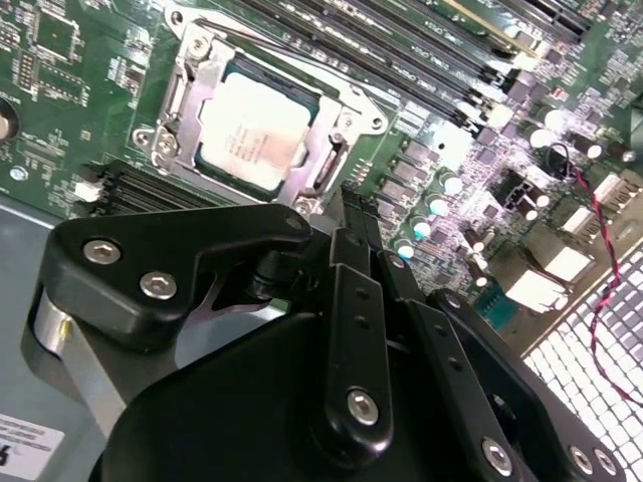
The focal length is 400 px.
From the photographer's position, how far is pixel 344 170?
191 millimetres

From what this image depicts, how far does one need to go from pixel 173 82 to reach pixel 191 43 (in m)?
0.018

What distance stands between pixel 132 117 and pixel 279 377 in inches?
6.27

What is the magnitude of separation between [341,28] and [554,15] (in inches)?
3.17

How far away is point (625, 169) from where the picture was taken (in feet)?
0.573

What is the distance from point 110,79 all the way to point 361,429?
0.181 meters

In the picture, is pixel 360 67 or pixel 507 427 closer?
pixel 507 427

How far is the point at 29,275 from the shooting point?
17.6 cm

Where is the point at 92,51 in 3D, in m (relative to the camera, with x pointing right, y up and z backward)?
(-0.097, 0.080, -0.169)

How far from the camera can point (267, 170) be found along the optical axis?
18.4 centimetres

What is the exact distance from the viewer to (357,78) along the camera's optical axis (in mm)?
169

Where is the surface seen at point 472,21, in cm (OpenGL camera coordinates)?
(6.1, 8.6, -15.6)

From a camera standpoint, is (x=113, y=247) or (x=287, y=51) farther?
(x=287, y=51)

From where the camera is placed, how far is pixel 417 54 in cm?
16.3

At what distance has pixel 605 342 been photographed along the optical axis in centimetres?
16.2

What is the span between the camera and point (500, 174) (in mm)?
189

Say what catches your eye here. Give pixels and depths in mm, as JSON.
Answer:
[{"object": "cpu", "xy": [251, 125], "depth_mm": 174}]

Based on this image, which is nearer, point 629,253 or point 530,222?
point 629,253
